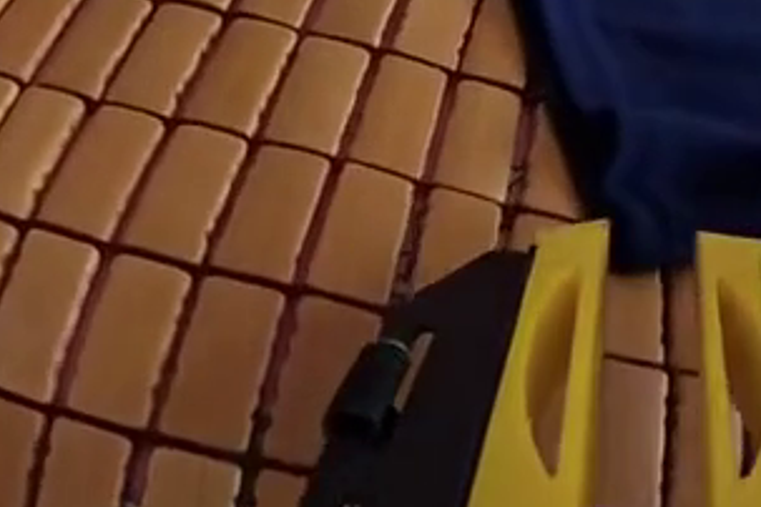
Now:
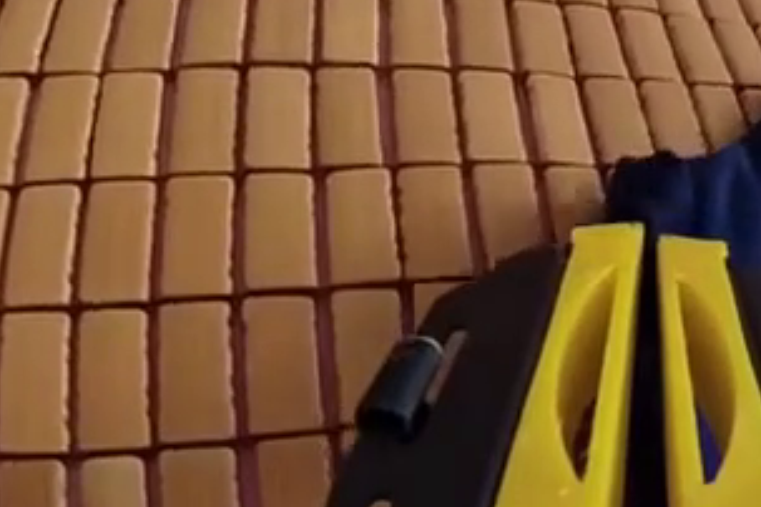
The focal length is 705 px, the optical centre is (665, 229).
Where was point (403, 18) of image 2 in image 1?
out of view
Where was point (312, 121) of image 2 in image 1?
out of view
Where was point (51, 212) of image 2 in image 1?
out of view
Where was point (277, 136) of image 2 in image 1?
out of view
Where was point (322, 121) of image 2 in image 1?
out of view
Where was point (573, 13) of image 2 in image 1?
out of view
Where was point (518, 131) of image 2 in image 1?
out of view
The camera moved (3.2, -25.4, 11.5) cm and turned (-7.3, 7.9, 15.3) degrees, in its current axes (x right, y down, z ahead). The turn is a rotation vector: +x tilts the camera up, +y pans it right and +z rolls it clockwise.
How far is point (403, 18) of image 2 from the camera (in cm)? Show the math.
In image 1: out of view, so can't triangulate
Depth ≈ 23.9 cm
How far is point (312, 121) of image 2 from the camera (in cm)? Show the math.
In image 1: out of view, so can't triangulate
Depth ≈ 20.9 cm
